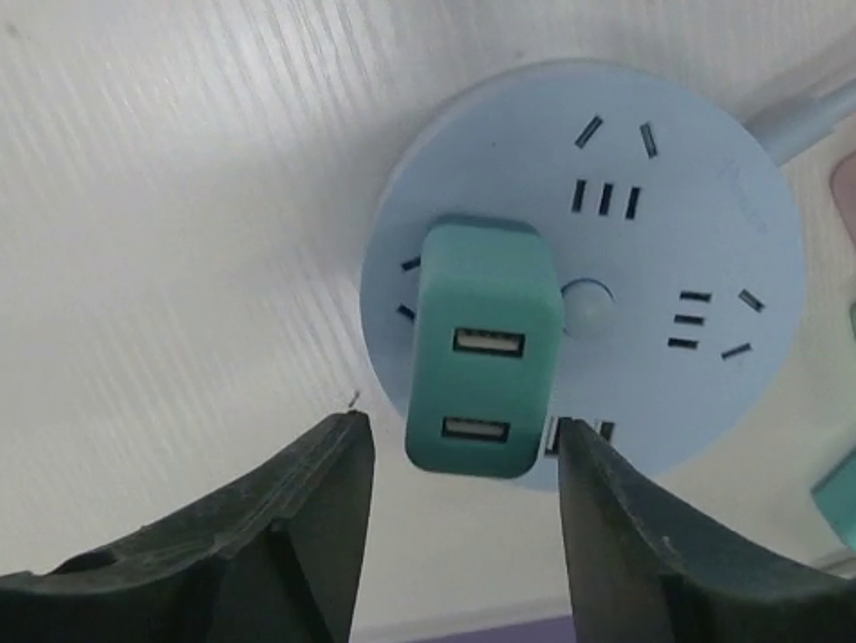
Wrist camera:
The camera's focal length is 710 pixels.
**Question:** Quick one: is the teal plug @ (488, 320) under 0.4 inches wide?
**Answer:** No.

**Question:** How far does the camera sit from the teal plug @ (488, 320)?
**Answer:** 4.9 inches.

